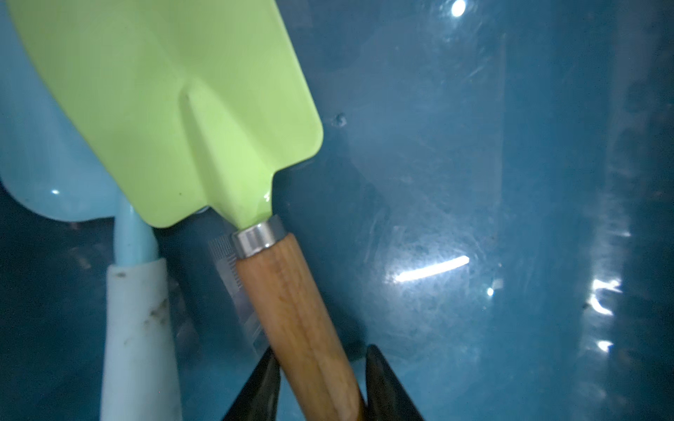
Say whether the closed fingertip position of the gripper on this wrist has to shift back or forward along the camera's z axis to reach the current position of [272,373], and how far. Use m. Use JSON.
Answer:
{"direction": "back", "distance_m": 0.018}

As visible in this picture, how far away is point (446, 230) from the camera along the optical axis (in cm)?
9.3

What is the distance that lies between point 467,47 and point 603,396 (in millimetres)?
152

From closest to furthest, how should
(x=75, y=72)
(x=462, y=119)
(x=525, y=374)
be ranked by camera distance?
(x=75, y=72) < (x=462, y=119) < (x=525, y=374)

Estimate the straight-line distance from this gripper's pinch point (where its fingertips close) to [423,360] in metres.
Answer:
0.050

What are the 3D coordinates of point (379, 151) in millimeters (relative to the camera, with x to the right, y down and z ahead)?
(19, -18, 85)

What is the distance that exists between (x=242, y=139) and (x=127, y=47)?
1.38 inches

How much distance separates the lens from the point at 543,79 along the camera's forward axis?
7.9cm

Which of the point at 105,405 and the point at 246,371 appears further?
the point at 246,371

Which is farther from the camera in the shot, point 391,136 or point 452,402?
point 452,402

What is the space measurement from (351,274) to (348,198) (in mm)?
31

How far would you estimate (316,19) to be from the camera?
0.075 meters

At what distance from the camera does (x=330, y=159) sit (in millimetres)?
86

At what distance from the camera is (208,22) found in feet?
0.204

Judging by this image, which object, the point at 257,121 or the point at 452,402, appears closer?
the point at 257,121

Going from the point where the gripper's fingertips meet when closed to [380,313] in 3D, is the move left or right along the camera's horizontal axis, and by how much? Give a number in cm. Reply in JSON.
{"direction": "right", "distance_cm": 2.4}

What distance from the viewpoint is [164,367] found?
3.12 inches

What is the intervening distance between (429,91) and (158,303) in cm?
11.5

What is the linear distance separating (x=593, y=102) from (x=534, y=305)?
0.075m

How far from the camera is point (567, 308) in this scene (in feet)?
0.326

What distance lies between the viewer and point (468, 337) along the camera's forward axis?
10.5 centimetres

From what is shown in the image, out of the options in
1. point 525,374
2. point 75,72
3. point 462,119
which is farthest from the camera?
point 525,374

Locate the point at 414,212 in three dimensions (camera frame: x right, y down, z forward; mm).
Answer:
(34, 3, 91)

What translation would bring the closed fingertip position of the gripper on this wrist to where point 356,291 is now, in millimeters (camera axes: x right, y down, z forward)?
(13, -15, 6)

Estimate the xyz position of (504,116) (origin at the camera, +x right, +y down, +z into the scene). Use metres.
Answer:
(0.062, -0.029, 0.082)

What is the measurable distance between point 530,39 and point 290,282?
0.350ft

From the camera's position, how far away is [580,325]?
0.101 meters
